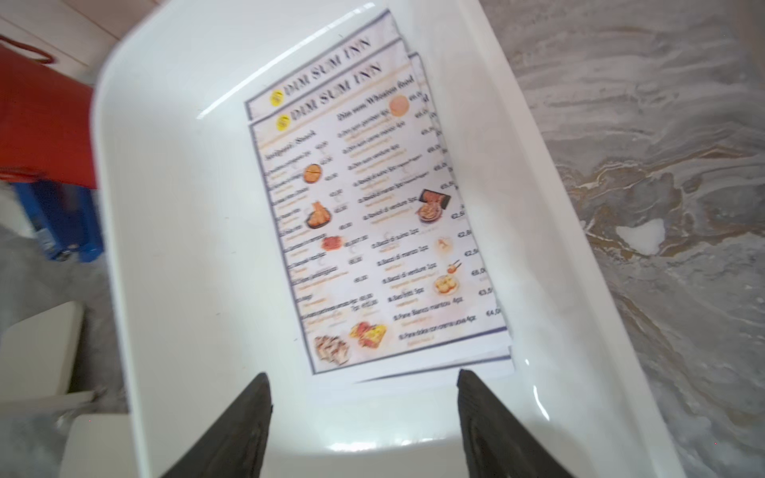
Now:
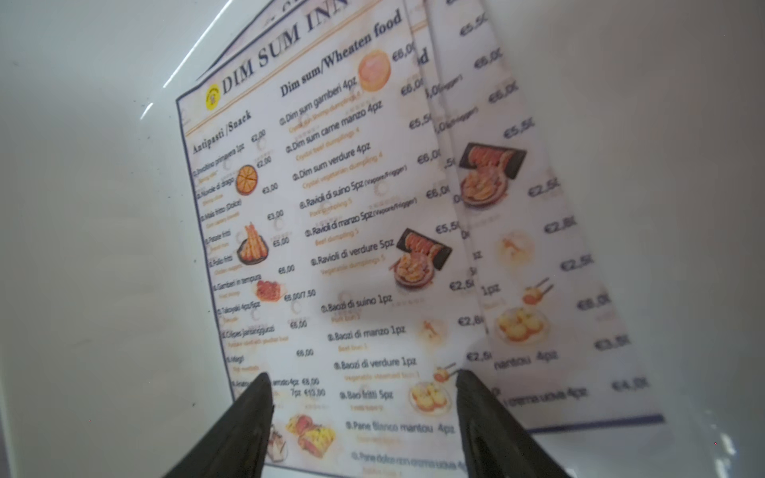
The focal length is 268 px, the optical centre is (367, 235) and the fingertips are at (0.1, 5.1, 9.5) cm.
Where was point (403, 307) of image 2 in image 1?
[425, 234]
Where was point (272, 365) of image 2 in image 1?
[336, 294]
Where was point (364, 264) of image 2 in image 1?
[399, 213]
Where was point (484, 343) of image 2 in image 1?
[473, 244]
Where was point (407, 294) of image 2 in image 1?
[427, 226]
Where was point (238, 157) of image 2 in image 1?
[305, 160]
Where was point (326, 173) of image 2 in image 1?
[371, 163]
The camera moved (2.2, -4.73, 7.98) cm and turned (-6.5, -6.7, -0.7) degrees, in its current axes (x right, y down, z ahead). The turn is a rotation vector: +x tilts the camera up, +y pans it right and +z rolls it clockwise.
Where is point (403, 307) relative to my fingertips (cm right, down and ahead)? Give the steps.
Same point in image 1: (425, 234)
Lens distortion: small
Without the rotation = (425, 234) rotated by (6.5, 6.7, 0.7) degrees = (460, 204)
Shift in y = 204 − 307 = -103 px
Pixels from centre = 204 − 235 = -31 px
Depth = (focal length × move down − pixels from centre × move ahead) ÷ shift = (268 × (-4.73) − (-31) × 7.98) ÷ (-103) = (-1267.64 − (-247.38)) ÷ (-103) = -1020.26 ÷ (-103) = 9.9 cm
Right of the camera ≈ 1.3 cm
Down from the camera ≈ 2.5 cm
Offset = (right, down, depth) − fingertips = (1.3, 2.5, 9.9) − (0.1, 5.1, 9.5) = (1.2, -2.6, 0.4) cm
Between the fingers? no
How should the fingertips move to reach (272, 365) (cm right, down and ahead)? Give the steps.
Same point in image 1: (336, 294)
Lens distortion: small
Without the rotation = (336, 294) rotated by (6.5, 6.7, 0.7) degrees = (367, 262)
Shift in y = 262 − 365 = -103 px
Pixels from centre = 262 − 235 = 27 px
Depth = (focal length × move down − pixels from centre × move ahead) ÷ shift = (268 × (-4.73) − 27 × 7.98) ÷ (-103) = (-1267.64 − 215.46) ÷ (-103) = -1483.1 ÷ (-103) = 14.4 cm
Right of the camera ≈ -5.1 cm
Down from the camera ≈ 6.5 cm
Offset = (right, down, depth) − fingertips = (-5.1, 6.5, 14.4) − (0.1, 5.1, 9.5) = (-5.2, 1.4, 4.9) cm
Between the fingers? no
